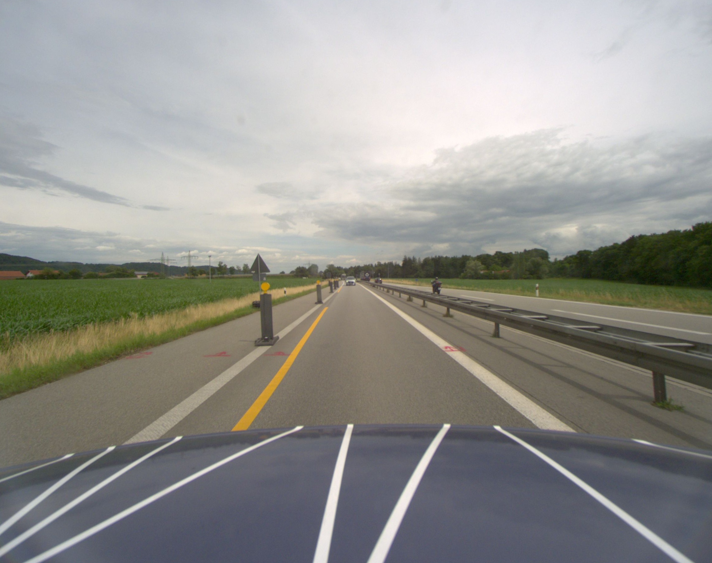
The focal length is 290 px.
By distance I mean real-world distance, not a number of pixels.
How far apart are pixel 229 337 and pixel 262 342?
1493 millimetres

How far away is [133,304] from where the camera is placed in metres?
30.8

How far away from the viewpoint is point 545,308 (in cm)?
1584

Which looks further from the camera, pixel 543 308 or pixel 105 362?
pixel 543 308

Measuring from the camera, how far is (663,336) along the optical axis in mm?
8507

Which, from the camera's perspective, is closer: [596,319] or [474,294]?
[596,319]

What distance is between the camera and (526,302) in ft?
61.9

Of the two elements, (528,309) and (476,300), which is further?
(476,300)

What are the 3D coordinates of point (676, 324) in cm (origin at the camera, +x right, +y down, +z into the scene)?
(1136, 151, 1036)

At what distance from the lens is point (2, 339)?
12.4m

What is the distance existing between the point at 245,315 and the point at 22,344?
981 centimetres

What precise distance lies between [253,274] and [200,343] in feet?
27.0

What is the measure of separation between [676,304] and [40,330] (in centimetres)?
3738

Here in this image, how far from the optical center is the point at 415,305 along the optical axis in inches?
705

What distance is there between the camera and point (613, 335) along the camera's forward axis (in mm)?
8772

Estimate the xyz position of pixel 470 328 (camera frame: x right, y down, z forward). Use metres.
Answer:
(3.84, 1.59, 9.71)

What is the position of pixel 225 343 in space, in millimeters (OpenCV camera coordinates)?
(-3523, 1668, 7602)

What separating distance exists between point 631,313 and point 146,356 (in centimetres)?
1867

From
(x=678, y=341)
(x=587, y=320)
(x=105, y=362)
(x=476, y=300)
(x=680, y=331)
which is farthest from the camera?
(x=476, y=300)

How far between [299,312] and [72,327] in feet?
50.6

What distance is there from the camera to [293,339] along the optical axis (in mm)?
7997

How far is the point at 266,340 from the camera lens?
6927mm

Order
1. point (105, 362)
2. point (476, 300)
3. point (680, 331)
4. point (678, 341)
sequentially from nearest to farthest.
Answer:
point (105, 362), point (678, 341), point (680, 331), point (476, 300)
